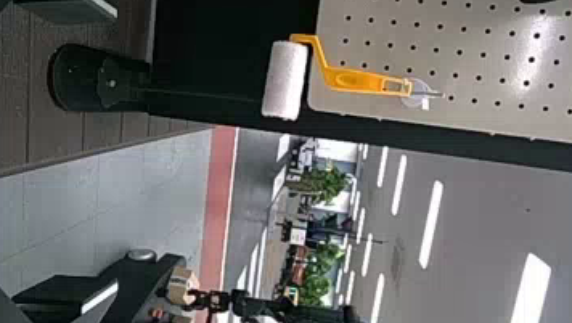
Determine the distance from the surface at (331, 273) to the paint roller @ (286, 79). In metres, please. 6.709 metres
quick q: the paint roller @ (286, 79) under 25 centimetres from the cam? no
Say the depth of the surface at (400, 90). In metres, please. 0.380 metres
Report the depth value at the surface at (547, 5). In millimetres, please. 398 millimetres
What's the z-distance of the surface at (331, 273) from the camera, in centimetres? 664.8 centimetres
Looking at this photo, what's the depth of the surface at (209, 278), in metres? 3.510 metres
